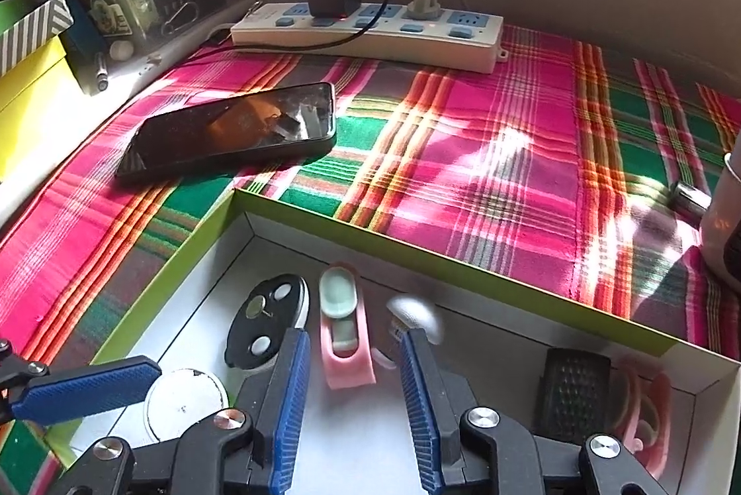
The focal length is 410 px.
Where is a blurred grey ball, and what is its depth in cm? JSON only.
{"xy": [414, 311], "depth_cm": 14.7}
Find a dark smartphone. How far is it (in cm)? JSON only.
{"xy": [232, 132], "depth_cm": 26.0}
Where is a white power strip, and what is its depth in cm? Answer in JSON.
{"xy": [374, 30], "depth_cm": 30.9}
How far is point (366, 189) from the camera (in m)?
0.224
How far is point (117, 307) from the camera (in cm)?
19.7
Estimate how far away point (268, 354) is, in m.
0.149
